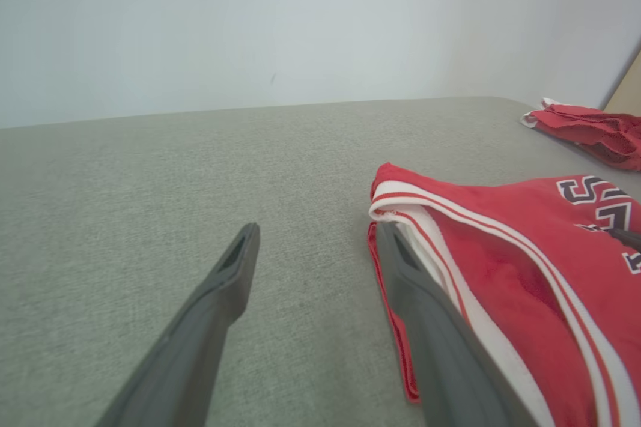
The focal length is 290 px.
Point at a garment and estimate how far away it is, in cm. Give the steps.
Pixel: (625, 139)
Edge pixels: (603, 161), (614, 113)
Size in pixels = √((614 - 603)² + (161 - 113)²) = 49 px
Physical size ≈ 5.6 cm
Distance = focal length × physical size / size in pixels = 290 × 5.6 / 49 = 33.1 cm
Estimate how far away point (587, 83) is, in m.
0.903
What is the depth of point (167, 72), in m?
0.457
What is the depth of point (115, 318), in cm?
14.1
